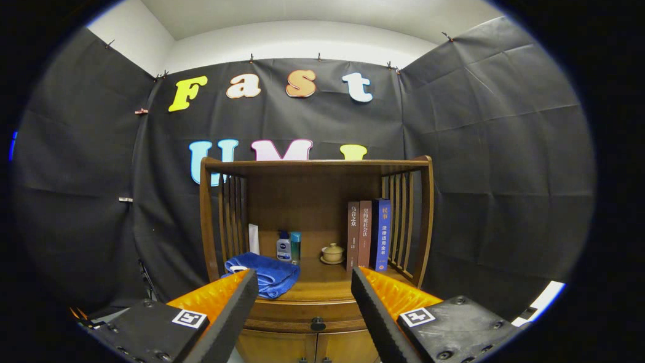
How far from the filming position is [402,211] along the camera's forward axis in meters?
0.585

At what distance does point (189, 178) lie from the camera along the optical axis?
39.36 inches

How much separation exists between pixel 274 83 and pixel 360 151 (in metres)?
0.756

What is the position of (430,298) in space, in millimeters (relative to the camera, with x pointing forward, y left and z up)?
(82, -62, -73)

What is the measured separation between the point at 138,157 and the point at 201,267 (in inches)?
37.21

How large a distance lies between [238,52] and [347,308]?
6.185 feet

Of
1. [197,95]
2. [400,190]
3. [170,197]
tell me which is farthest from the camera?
[197,95]

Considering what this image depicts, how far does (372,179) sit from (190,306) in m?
0.781

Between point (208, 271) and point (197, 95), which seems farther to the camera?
point (197, 95)

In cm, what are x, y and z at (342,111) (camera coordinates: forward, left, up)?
(119.2, -13.3, 50.1)

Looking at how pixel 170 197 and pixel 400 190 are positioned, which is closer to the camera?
pixel 400 190

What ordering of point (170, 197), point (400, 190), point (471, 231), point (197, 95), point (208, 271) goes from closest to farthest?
point (208, 271), point (400, 190), point (471, 231), point (170, 197), point (197, 95)

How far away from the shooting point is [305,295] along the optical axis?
0.436 m

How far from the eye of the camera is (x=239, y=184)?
660mm

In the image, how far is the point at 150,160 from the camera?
96.5 cm

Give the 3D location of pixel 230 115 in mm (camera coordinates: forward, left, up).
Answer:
(1086, 558, 468)

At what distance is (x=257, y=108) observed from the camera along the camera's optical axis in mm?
1118

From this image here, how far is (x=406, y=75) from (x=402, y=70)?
3.79 inches

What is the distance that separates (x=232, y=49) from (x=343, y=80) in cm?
98.6

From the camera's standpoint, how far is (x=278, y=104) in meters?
1.140

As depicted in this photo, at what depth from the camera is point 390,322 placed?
6.5 cm

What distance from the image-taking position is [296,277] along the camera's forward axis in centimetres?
52.5

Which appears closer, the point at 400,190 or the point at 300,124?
the point at 400,190
